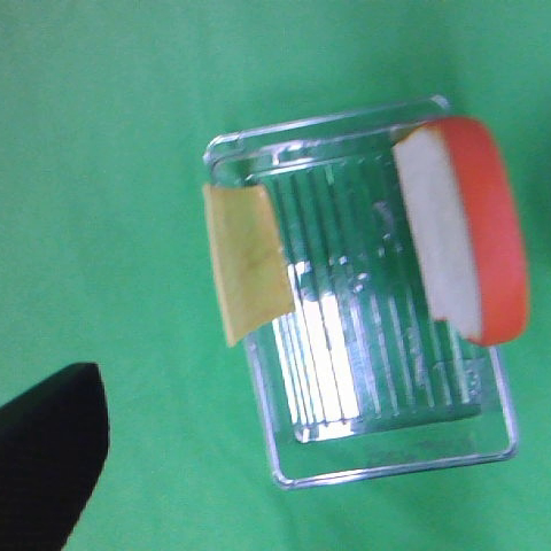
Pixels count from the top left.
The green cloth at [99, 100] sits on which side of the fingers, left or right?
Hmm, left.
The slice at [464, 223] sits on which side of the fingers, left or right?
Hmm, right.
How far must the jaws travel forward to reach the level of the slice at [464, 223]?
Something like 10.6 cm.
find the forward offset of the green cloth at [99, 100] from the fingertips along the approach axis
Around 27.3 cm forward.
